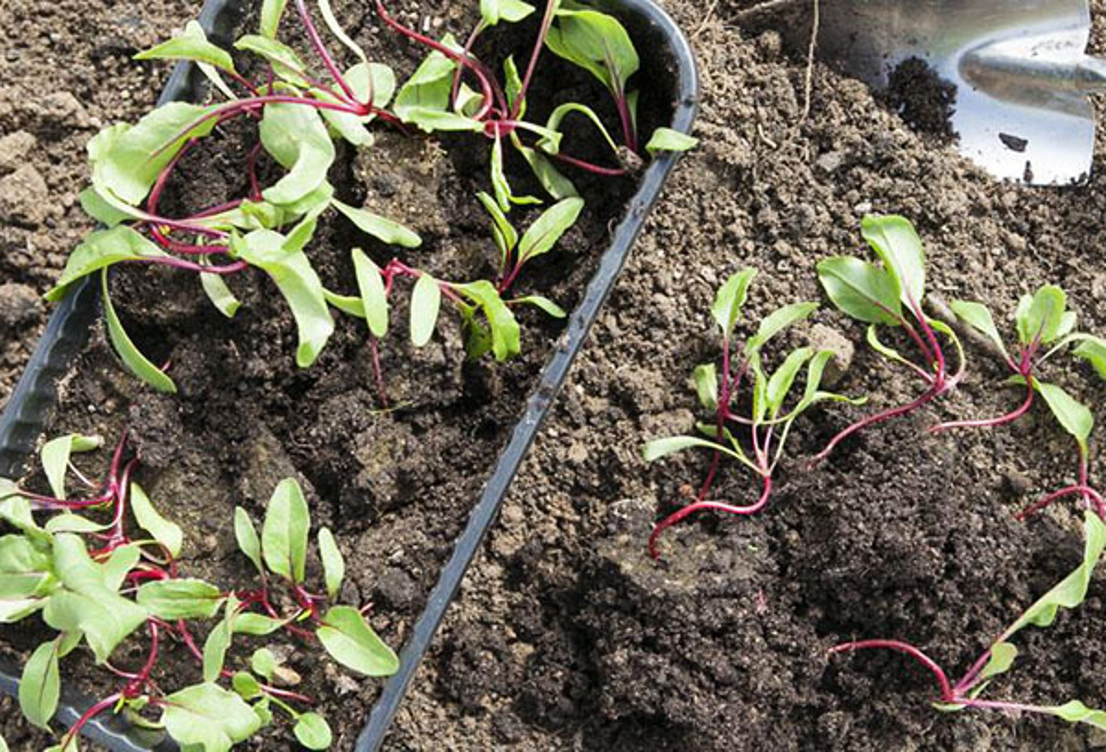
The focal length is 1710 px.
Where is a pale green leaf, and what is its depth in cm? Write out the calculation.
Pixel: (129, 347)
Edge pixels: (102, 271), (166, 393)
Apparent size = sqrt((166 - 102)^2 + (393 - 271)^2) = 138 px
Actual size: about 4.3 cm
Depth = focal length * actual size / apparent size = 1710 * 4.3 / 138 = 53.3 cm
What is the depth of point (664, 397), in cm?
62.5
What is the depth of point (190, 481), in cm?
55.8
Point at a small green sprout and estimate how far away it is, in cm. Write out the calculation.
Pixel: (764, 395)
Edge pixels: (657, 557), (786, 306)
Apparent size = sqrt((786 - 657)^2 + (557 - 306)^2) = 282 px
Actual size: about 10.0 cm
Depth = focal length * actual size / apparent size = 1710 * 10.0 / 282 = 60.6 cm
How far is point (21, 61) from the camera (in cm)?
68.1
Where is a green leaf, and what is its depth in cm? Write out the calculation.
Pixel: (294, 286)
Edge pixels: (266, 231), (321, 351)
Apparent size = sqrt((321 - 266)^2 + (351 - 231)^2) = 132 px
Actual size: about 4.0 cm
Depth = focal length * actual size / apparent size = 1710 * 4.0 / 132 = 51.8 cm
